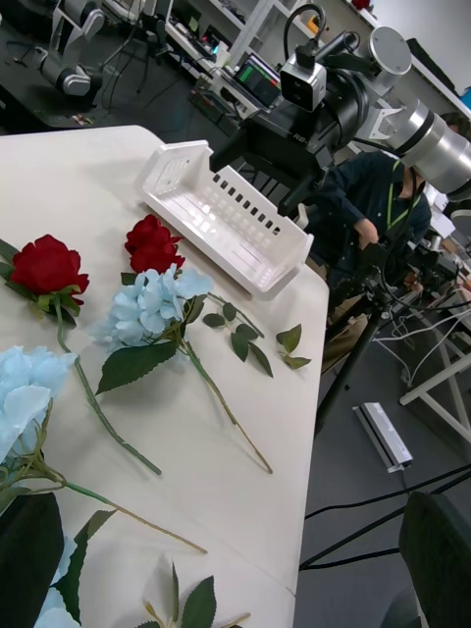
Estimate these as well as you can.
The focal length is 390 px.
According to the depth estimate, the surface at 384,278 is 1.140 m from the camera.
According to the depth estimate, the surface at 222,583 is 0.385 m from the camera.
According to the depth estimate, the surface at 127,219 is 0.728 m from the camera.
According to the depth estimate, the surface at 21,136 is 0.691 m from the camera.
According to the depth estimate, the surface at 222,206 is 0.969 m from the camera.
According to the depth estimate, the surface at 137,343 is 0.458 m from the camera.
